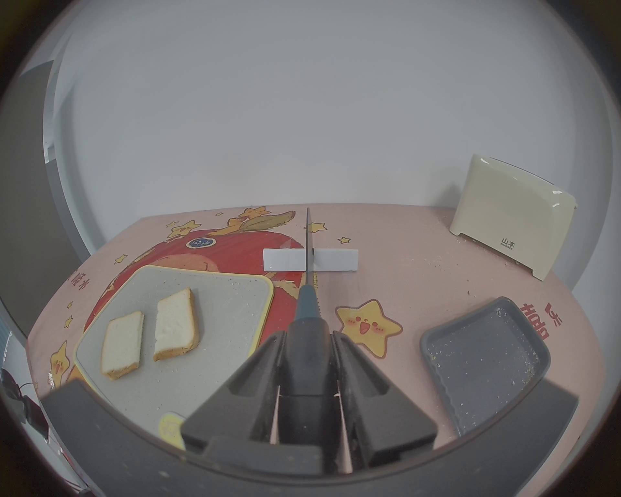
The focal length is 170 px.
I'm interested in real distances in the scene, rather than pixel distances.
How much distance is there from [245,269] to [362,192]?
0.329 meters

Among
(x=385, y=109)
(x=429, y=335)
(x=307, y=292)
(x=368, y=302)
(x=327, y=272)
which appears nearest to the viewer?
(x=307, y=292)

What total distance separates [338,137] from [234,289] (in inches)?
14.26

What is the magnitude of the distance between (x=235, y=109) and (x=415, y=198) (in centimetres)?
49.8

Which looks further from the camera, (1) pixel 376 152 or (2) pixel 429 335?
(1) pixel 376 152

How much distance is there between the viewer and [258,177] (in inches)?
15.13

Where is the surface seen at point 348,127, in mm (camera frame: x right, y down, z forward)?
(85, -267, 316)

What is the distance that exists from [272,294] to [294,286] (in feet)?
0.088

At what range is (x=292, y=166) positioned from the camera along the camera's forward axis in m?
0.369

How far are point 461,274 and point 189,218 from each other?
0.586 m

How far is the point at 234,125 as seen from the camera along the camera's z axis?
315 millimetres

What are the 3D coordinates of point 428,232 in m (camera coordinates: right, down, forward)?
(0.227, -0.030, 0.281)

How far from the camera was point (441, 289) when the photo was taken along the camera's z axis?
16.9cm

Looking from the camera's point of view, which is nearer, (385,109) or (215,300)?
(215,300)

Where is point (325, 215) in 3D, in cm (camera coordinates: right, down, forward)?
(3.3, -7.0, 35.2)

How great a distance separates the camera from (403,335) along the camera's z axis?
0.130m

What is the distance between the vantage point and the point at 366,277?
195 mm

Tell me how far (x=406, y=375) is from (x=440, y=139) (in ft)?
1.607

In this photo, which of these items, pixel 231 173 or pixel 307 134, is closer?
pixel 307 134

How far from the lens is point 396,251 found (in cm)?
23.7

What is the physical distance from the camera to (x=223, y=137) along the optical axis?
1.075 ft

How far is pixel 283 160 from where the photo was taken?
1.186ft

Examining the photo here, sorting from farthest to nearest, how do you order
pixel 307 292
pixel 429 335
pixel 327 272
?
pixel 327 272
pixel 429 335
pixel 307 292
